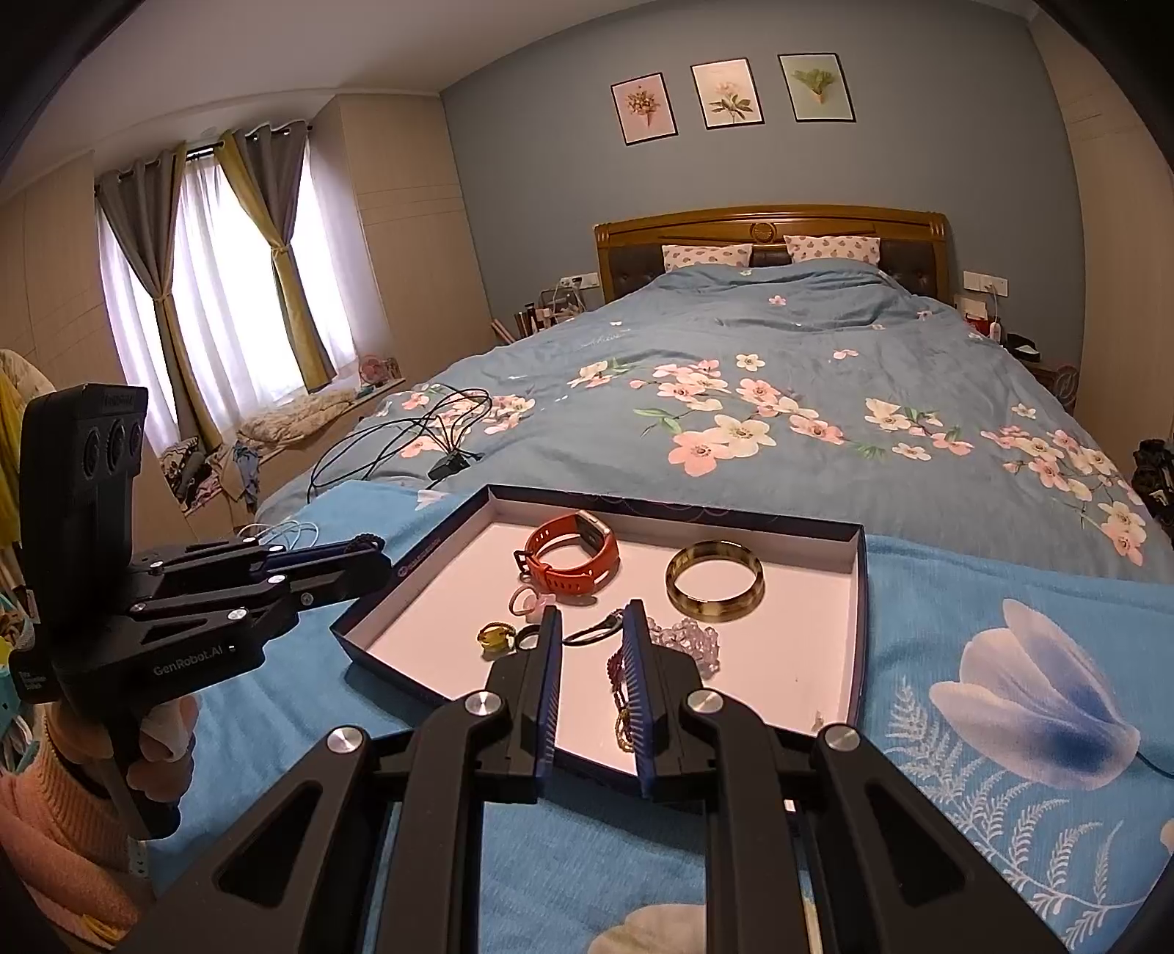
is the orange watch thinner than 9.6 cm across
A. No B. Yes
B. Yes
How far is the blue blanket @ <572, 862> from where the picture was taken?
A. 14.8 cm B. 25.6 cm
A. 14.8 cm
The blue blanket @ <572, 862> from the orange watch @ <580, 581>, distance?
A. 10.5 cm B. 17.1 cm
B. 17.1 cm
